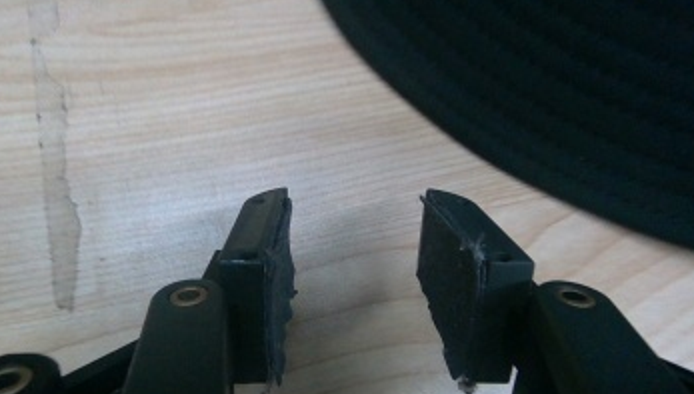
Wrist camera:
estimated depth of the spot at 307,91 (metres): 0.142
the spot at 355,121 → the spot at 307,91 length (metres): 0.019
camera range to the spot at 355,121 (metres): 0.139
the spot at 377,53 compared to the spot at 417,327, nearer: spot at 417,327
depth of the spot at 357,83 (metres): 0.145
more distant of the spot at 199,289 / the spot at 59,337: spot at 59,337
